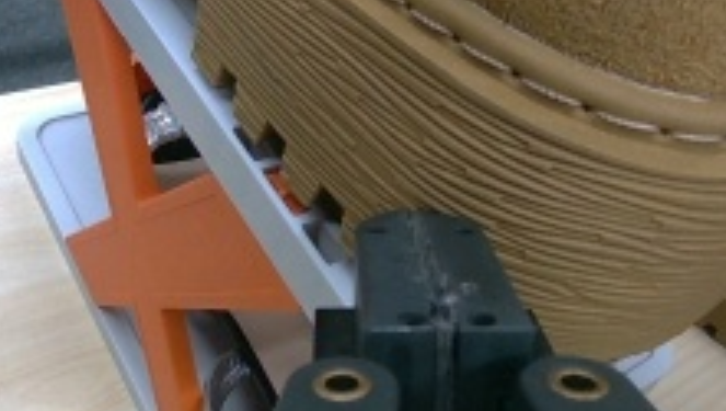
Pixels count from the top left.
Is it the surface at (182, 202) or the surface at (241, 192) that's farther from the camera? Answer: The surface at (182, 202)
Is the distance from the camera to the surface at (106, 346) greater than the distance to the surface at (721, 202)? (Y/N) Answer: Y
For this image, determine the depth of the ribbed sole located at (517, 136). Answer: ~3.6 inches
